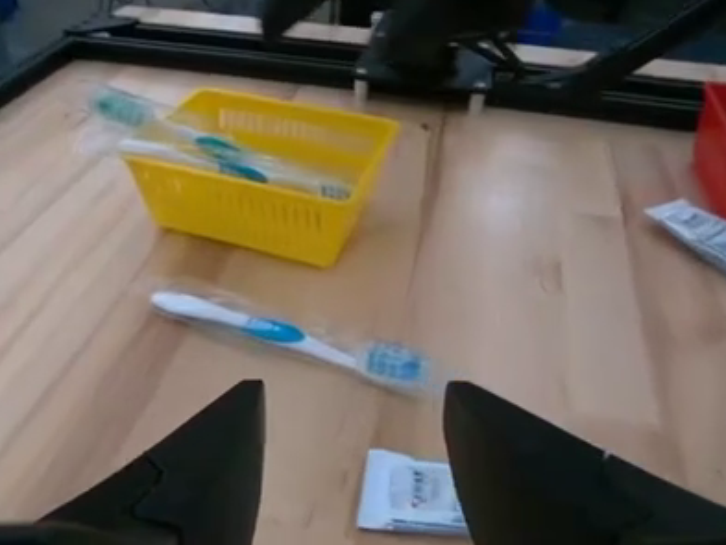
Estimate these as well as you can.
Distance of the white toothpaste tube at pixel x=725, y=244 from the gripper fingertips? (in inches) -> 14.5 inches
